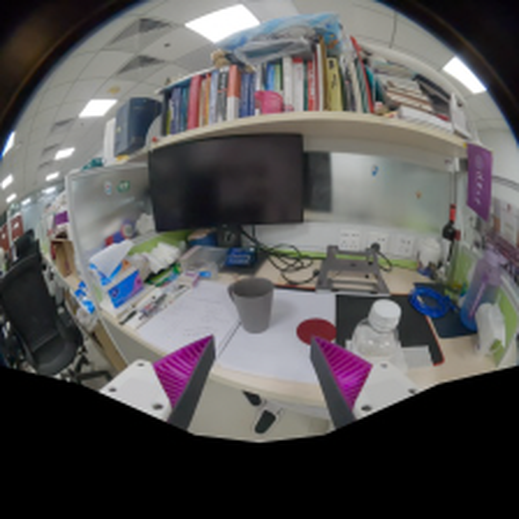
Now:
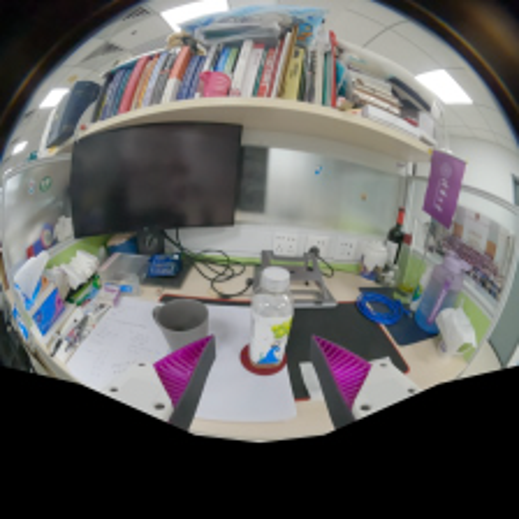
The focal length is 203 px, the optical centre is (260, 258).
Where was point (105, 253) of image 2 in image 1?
[186, 245]
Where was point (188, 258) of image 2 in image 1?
[263, 251]
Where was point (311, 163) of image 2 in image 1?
[368, 165]
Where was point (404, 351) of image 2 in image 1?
[443, 343]
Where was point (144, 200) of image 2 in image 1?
[223, 201]
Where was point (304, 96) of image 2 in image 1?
[347, 105]
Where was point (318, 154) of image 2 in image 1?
[373, 156]
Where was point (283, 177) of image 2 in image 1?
[345, 178]
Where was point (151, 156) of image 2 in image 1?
[226, 164]
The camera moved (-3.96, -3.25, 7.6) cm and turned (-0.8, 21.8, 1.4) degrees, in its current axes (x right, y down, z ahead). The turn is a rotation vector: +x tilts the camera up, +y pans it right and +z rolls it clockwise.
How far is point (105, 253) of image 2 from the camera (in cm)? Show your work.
Match in image 1: (186, 245)
Lens distortion: too large to triangulate
Depth by eye: about 56.5 cm
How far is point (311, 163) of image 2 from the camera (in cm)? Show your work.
Match in image 1: (368, 165)
Lens distortion: too large to triangulate
Depth by eye: about 61.0 cm
